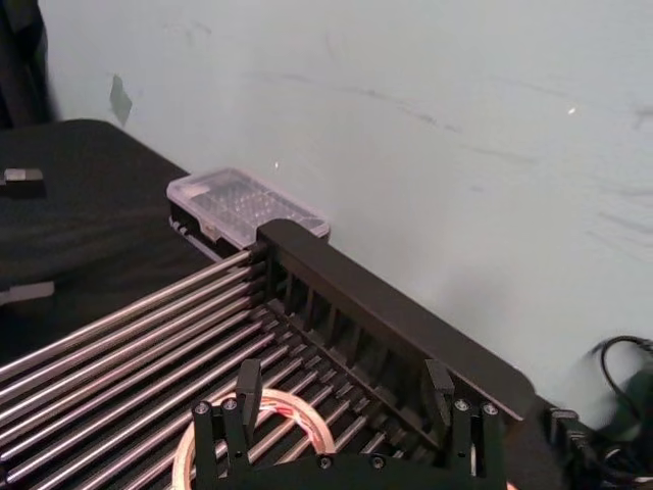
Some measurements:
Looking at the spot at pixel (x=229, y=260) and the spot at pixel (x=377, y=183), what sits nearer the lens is the spot at pixel (x=229, y=260).
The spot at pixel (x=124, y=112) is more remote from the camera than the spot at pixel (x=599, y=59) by 418 mm.
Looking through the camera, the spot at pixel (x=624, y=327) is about 257 mm away.
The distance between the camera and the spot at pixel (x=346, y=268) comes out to 283 mm.
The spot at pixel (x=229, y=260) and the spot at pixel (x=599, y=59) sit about 258 mm from each other.
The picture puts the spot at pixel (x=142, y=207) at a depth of 475 mm.
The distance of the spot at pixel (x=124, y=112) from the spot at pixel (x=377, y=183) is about 490 mm.
